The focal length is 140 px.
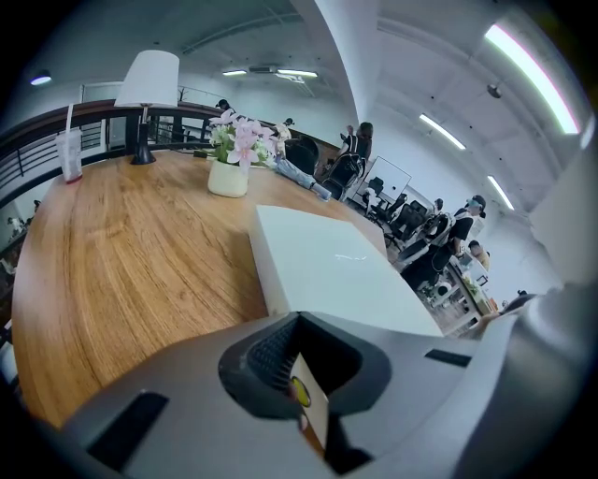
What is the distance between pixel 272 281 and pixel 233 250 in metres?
0.099

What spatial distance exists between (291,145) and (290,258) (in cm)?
94.9

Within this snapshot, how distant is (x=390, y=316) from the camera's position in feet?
0.487

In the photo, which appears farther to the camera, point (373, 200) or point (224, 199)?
point (373, 200)

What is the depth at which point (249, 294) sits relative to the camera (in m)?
0.165

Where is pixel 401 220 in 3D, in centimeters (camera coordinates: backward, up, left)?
(-241.6, 42.8, -203.9)

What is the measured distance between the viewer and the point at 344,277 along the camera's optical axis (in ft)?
0.549

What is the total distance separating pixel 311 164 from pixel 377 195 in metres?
3.686

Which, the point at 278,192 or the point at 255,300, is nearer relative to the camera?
the point at 255,300

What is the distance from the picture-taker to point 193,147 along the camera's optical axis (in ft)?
1.978

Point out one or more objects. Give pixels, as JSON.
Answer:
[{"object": "lamp", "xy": [150, 87]}, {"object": "straw", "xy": [68, 119]}]

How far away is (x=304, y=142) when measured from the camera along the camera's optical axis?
0.823 meters

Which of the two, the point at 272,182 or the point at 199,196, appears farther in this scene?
the point at 272,182

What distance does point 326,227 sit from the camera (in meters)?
0.252

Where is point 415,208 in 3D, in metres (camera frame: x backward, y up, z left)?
(-2.139, 0.626, -2.169)

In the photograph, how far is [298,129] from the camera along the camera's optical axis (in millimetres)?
3721

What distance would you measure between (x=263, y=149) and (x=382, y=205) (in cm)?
394.9

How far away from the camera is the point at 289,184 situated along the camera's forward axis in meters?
0.602
